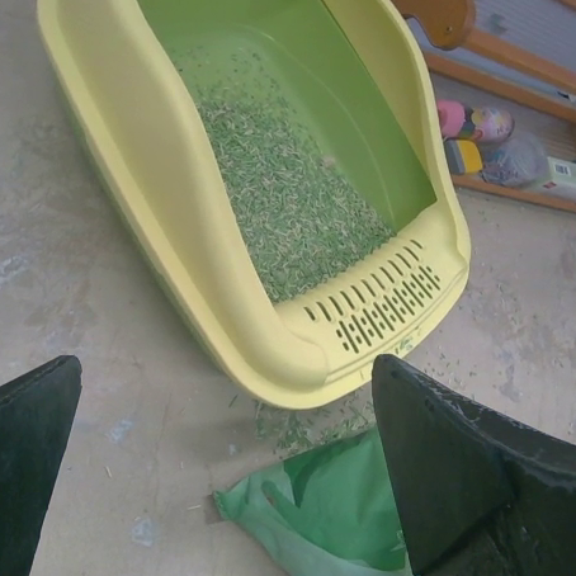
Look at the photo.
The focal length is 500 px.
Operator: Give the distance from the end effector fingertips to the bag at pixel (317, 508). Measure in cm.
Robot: about 22.1 cm
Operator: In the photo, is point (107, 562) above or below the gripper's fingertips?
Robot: below
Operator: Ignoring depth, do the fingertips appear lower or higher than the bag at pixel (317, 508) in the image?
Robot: higher
